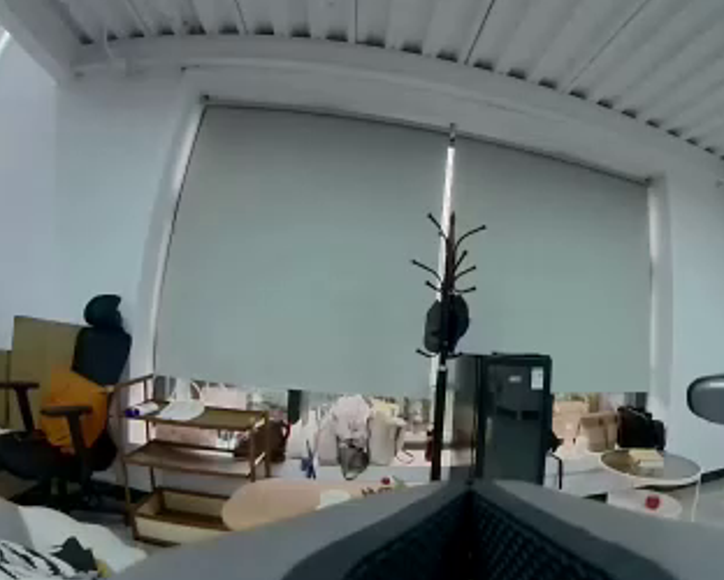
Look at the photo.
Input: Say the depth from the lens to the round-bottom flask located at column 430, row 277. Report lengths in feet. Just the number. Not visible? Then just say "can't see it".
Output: can't see it
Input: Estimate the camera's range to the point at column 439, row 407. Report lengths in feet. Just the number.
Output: 5.4
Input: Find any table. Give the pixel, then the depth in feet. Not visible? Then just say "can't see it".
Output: column 277, row 502, 4.3 feet
